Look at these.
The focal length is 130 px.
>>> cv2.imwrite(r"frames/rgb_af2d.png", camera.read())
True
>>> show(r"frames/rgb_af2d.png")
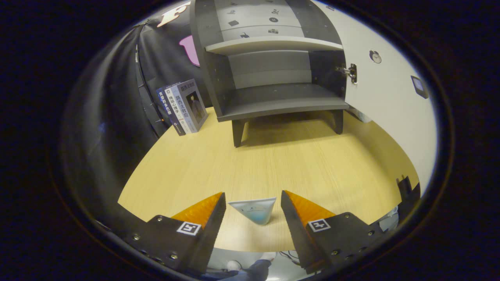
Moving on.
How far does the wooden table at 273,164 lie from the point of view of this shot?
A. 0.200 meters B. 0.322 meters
B
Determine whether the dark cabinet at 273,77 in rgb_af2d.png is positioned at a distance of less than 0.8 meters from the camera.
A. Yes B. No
A
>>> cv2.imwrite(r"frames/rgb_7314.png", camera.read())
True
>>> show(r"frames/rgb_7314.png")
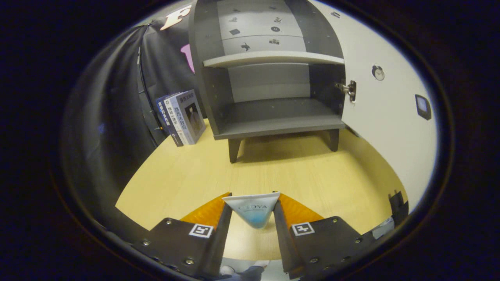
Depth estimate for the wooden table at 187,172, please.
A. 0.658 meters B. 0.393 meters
B
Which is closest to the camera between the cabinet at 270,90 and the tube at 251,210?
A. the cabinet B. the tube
B
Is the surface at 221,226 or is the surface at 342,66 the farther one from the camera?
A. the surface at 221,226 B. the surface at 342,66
B
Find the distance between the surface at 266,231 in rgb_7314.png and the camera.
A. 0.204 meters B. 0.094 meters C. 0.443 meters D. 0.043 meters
A
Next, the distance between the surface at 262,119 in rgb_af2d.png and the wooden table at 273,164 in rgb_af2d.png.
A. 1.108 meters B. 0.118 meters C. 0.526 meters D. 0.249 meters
D
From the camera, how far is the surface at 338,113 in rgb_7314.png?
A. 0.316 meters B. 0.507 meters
A
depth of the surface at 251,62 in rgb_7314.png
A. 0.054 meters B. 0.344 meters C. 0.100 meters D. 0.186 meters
B
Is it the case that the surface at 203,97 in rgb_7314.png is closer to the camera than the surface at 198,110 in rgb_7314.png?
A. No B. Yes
B
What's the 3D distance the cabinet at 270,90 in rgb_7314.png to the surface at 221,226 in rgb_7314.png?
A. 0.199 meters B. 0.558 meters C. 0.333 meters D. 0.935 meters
B
